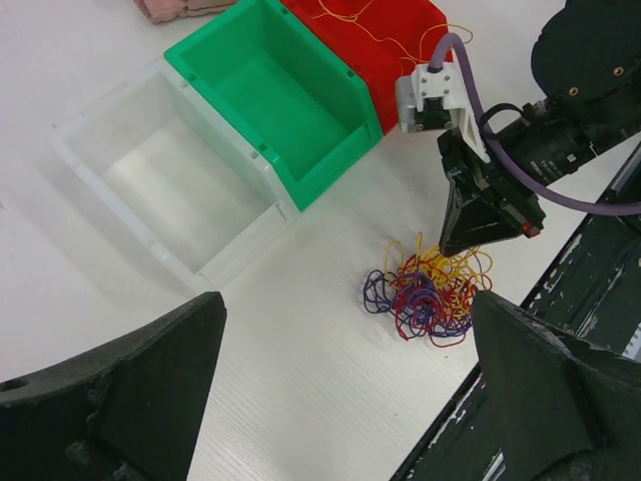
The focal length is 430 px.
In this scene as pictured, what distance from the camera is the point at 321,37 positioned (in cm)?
41.2

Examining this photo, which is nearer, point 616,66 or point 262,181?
point 616,66

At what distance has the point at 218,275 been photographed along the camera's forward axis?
1.294ft

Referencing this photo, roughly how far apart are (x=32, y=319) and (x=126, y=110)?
20.5cm

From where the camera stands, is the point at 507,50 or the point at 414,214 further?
the point at 507,50

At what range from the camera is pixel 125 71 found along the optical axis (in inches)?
18.42

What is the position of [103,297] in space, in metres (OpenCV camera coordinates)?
(-0.200, 0.052, 0.415)

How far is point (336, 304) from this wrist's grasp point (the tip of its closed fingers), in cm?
28.7

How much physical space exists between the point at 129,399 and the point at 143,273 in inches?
14.14

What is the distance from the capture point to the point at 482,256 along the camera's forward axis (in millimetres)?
458

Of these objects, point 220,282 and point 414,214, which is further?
point 414,214

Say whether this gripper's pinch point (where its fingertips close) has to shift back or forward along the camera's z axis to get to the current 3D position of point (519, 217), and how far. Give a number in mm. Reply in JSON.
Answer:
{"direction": "forward", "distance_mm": 180}

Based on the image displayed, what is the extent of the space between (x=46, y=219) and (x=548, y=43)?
44.1 cm

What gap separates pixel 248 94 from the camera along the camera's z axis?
0.473 metres

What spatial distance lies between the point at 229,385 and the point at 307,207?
188mm

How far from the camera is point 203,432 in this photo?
1.298 ft

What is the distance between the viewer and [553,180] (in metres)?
0.309

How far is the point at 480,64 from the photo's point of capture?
1.684 feet

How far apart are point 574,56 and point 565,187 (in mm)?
306

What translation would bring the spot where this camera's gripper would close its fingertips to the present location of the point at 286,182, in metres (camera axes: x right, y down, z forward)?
(-0.039, -0.071, 0.245)

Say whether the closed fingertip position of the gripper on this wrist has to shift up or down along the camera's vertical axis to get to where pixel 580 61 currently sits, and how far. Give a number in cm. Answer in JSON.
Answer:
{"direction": "up", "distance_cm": 11.5}

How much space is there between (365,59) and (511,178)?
0.250 m

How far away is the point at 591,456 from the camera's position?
7.1 centimetres

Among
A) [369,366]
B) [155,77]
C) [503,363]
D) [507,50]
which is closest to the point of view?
[503,363]

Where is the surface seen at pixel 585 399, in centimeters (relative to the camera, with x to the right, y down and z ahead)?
(4.7, 2.8, 7.3)

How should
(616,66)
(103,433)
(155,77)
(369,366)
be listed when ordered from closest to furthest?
(103,433), (616,66), (155,77), (369,366)

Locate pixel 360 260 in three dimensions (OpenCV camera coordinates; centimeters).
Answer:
(4.2, 2.0, 44.5)
